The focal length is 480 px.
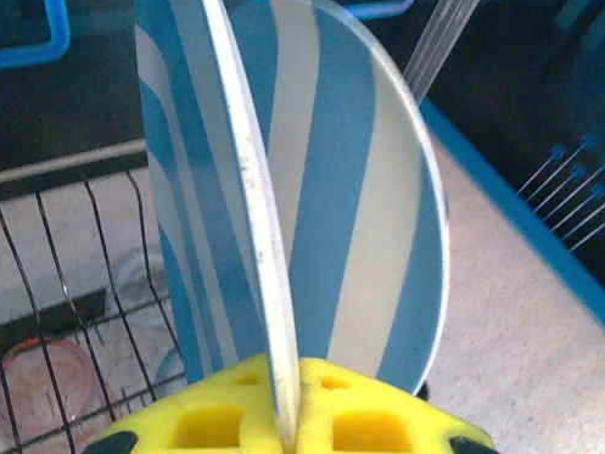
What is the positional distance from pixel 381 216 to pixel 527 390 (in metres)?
0.470

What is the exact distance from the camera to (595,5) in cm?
56.1

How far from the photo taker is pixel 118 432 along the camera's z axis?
0.064 meters

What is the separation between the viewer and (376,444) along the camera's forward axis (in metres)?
0.072

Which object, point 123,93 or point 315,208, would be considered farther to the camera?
point 123,93

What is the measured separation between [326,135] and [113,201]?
0.431 m

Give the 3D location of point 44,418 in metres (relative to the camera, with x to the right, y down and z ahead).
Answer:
(-0.152, 0.112, 0.275)

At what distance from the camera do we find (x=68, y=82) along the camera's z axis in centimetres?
49.2

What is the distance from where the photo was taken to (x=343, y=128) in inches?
7.09

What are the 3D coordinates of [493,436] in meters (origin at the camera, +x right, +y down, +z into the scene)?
(0.198, 0.217, 0.503)

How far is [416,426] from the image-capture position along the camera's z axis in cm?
6.6

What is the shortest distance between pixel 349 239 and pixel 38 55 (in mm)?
422

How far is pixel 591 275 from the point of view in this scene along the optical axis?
676 mm

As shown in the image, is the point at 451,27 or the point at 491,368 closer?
the point at 491,368

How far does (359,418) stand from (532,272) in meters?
0.647

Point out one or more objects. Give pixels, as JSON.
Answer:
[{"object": "upright blue-and-white striped plate", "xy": [206, 186]}]

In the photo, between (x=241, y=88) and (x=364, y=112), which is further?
(x=364, y=112)

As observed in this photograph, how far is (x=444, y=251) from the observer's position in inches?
5.93
